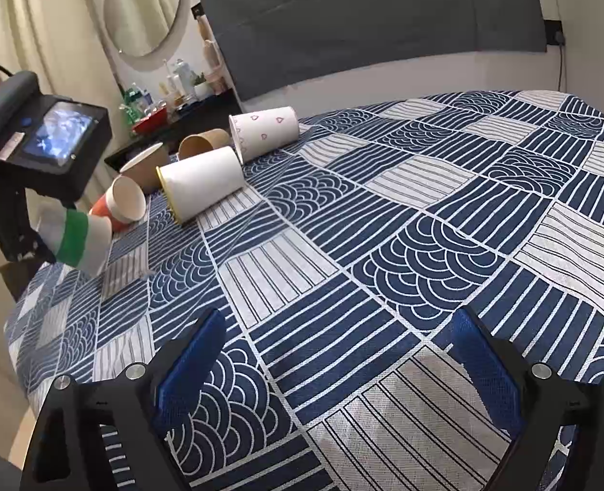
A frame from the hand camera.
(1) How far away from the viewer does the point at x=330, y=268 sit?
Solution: Approximately 0.197 metres.
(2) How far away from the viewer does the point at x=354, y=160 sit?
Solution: Approximately 0.308 metres.
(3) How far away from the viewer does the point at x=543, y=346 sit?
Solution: Approximately 0.100 metres.
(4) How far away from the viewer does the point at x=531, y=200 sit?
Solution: Approximately 0.169 metres.
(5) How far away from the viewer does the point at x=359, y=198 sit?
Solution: Approximately 0.250 metres.
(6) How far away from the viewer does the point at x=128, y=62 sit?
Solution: Approximately 1.116 metres.
